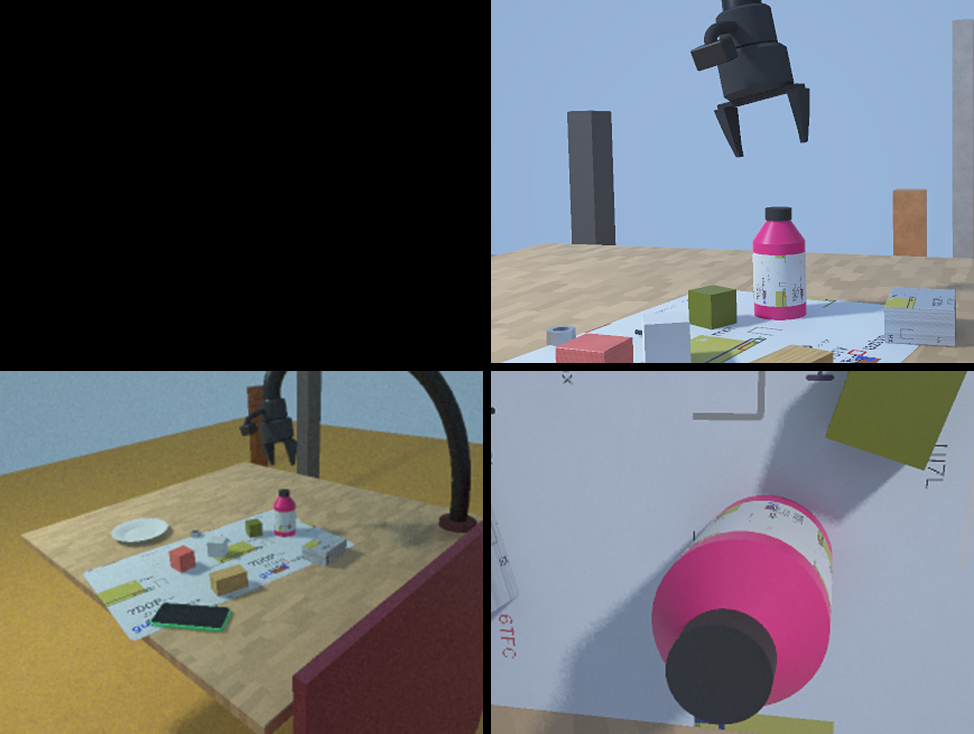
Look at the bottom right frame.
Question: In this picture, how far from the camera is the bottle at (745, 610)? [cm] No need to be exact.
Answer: Depth: 18cm.

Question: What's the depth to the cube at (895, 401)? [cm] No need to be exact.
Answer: About 23cm from the camera.

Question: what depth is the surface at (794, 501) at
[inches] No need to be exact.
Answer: Approximately 11in.

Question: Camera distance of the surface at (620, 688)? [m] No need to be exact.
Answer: The depth is 0.32m.

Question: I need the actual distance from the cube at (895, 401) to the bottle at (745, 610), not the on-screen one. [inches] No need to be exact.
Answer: approx 4in

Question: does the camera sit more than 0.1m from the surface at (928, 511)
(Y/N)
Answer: Y

